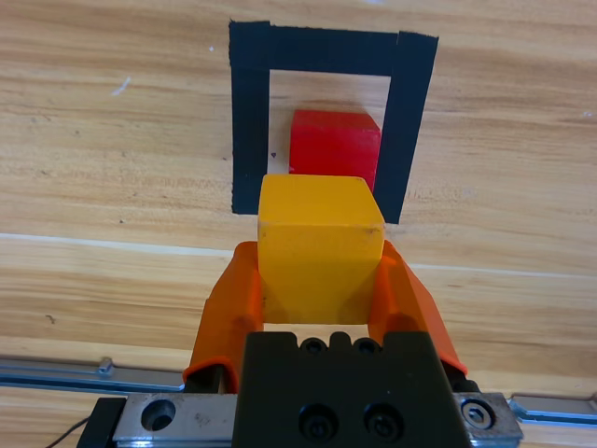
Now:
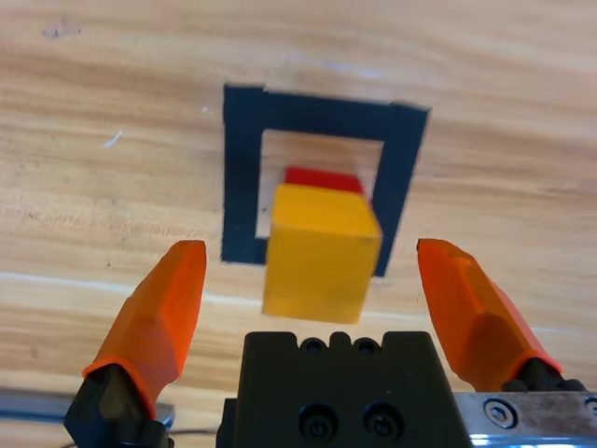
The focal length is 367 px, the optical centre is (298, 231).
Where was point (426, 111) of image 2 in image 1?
[435, 40]
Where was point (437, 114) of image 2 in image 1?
[445, 42]
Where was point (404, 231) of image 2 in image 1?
[417, 172]
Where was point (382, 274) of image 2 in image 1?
[396, 222]
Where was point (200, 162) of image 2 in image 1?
[208, 107]
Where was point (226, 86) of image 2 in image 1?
[231, 22]
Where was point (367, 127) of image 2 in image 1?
[375, 60]
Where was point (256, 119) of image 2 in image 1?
[262, 58]
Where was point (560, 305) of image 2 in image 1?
[581, 248]
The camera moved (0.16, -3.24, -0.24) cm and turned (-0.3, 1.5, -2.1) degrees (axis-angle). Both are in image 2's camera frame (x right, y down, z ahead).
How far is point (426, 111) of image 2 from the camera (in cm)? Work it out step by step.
In image 1: (435, 40)
Lens distortion: small
Without the rotation = (435, 40) rotated by (0.3, -1.5, 2.1) degrees = (431, 44)
Shift in y = 44 - 111 = -67 px
Pixels from centre = 44 - 231 = -187 px
Depth = (focal length · move down - pixels from centre · move ahead) / shift = (367 · (-3.24) - (-187) · (-0.24)) / (-67) = (-1189.08 - 44.88) / (-67) = -1233.96 / (-67) = 18.4 cm
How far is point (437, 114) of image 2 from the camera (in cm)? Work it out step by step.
In image 1: (445, 42)
Lens distortion: small
Without the rotation = (445, 42) rotated by (0.3, -1.5, 2.1) degrees = (441, 47)
Shift in y = 47 - 114 = -67 px
Pixels from centre = 47 - 231 = -184 px
Depth = (focal length · move down - pixels from centre · move ahead) / shift = (367 · (-3.24) - (-184) · (-0.24)) / (-67) = (-1189.08 - 44.16) / (-67) = -1233.24 / (-67) = 18.4 cm
